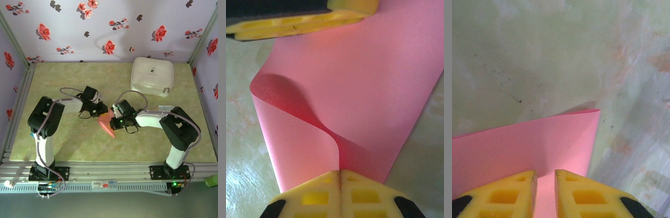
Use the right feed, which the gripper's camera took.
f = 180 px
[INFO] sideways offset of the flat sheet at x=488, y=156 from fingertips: 22 mm left
